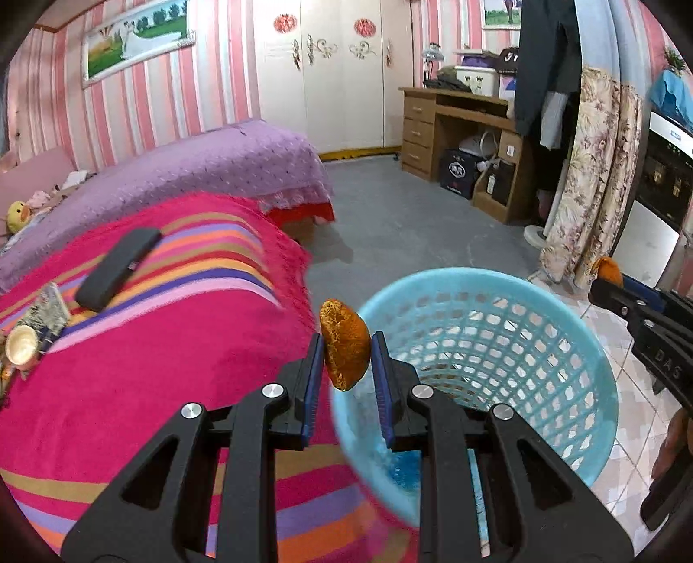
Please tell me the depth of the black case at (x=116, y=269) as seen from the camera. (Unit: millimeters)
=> 242
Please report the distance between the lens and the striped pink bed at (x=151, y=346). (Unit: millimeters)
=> 177
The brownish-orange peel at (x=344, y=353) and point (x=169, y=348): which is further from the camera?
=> point (x=169, y=348)
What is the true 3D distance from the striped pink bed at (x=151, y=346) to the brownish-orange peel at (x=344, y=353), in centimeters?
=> 17.9
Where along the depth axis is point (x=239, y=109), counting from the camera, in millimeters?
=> 2244
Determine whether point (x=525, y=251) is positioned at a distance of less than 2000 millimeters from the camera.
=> Yes.
